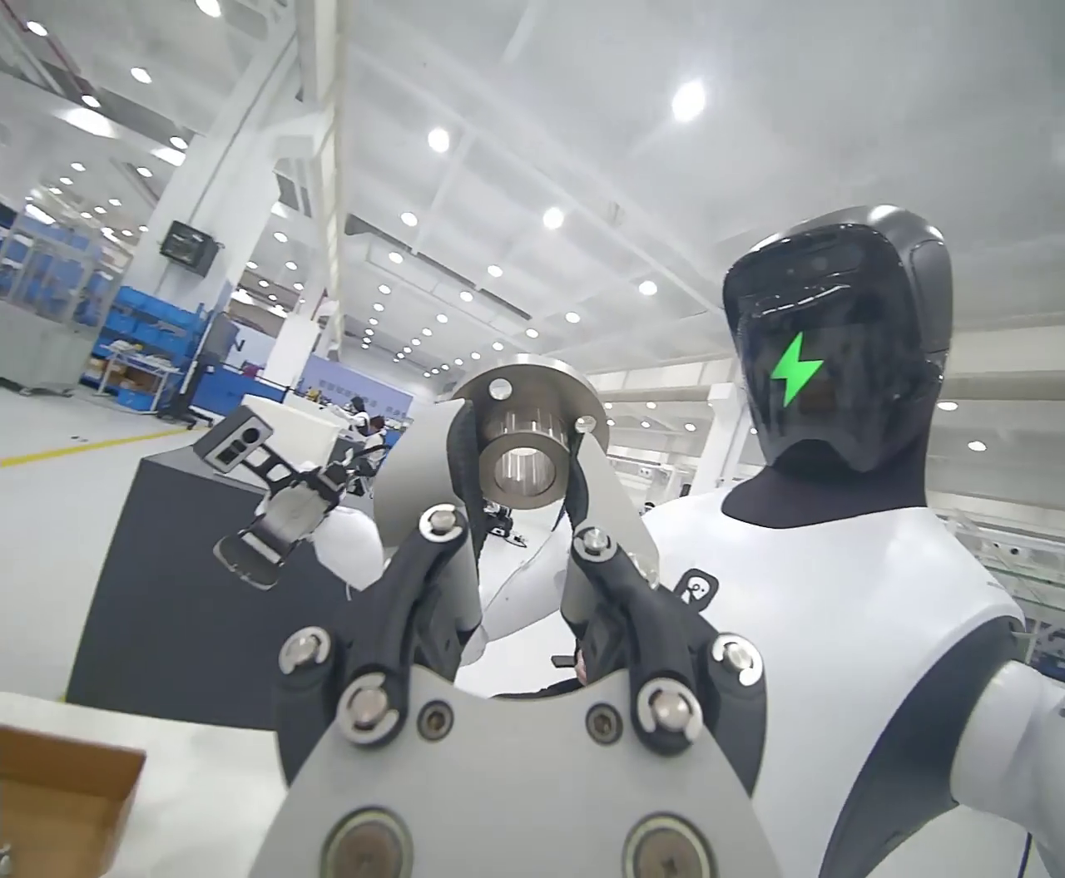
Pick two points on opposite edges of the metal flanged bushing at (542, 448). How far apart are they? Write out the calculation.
Actual size ≈ 5.0 cm
Opposite edges: (514, 357), (558, 500)
Apparent size = √((558 − 514)² + (500 − 357)²) = 150 px
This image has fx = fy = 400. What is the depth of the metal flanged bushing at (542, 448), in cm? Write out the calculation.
Depth = focal length × actual size ÷ apparent size = 400 × 5.0 ÷ 150 = 13.3 cm
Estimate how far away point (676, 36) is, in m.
2.905
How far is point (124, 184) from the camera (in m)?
5.562
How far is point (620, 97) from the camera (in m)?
3.531
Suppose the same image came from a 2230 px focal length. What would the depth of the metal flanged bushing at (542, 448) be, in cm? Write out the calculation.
Depth = focal length × actual size ÷ apparent size = 2230 × 5.0 ÷ 150 = 74.3 cm
